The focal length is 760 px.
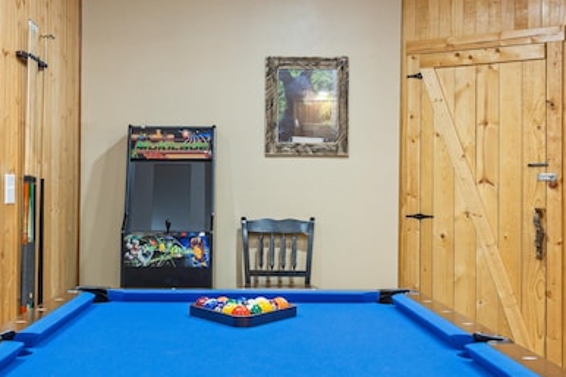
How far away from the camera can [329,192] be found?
5409 millimetres

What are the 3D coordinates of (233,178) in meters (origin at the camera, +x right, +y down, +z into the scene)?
(-0.35, -0.07, 5.37)

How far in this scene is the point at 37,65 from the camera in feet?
13.6

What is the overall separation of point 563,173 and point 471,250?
0.76 metres

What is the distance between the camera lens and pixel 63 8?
4813 millimetres

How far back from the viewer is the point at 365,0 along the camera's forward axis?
214 inches

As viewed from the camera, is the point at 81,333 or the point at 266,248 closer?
the point at 81,333

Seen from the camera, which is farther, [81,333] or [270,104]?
[270,104]

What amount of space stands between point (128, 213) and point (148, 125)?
2.57ft

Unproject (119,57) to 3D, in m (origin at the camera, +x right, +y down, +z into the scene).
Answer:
(-1.15, -0.92, 5.34)

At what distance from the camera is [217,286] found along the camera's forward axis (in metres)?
5.35

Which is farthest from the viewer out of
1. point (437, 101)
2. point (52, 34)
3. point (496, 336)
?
point (437, 101)

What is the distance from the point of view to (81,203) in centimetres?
535

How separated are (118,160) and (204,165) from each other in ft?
2.31

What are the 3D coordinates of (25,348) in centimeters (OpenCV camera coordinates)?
(-68, 42, 198)

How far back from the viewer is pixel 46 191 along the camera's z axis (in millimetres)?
4439

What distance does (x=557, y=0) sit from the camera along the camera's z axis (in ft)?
16.2

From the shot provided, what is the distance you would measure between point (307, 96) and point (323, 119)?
200 mm

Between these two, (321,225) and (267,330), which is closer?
(267,330)

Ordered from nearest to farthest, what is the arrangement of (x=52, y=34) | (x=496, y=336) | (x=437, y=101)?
(x=496, y=336)
(x=52, y=34)
(x=437, y=101)

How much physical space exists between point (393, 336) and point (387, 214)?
3.19 meters

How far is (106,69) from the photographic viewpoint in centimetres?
533

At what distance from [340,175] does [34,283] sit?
2.27m
